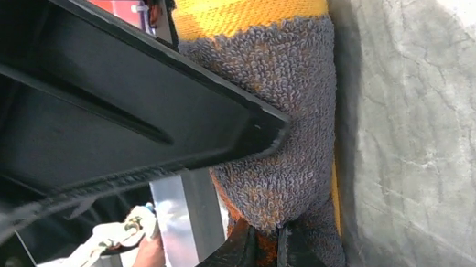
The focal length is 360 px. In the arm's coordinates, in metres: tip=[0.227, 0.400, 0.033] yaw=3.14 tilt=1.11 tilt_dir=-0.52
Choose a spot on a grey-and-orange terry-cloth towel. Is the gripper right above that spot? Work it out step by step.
Grey-and-orange terry-cloth towel: pixel (254, 24)
Where the gripper would land: (321, 205)
Offset right in the picture: about 0.017 m, ignoring height (the point only appears left of the landing spot because of the viewpoint)
Offset up in the picture: about 0.075 m
Picture right, in the arm's axes = (cos(yaw), sin(yaw)) = (cos(3.14), sin(3.14)) = (-1.000, 0.002)
Picture up, in the arm's axes = (-sin(yaw), cos(yaw)) = (-0.002, -1.000)
Move = offset right * picture right + offset up * picture up = 0.017 * (-1.000, 0.002) + 0.075 * (-0.002, -1.000) = (-0.017, -0.075) m
New position = tip + move = (0.227, 0.400) + (-0.017, -0.075) = (0.210, 0.325) m
Distance to move = sqrt((-0.017)^2 + (-0.075)^2) = 0.077 m
Lined up (within 0.02 m)? 0.077 >= 0.02, so no
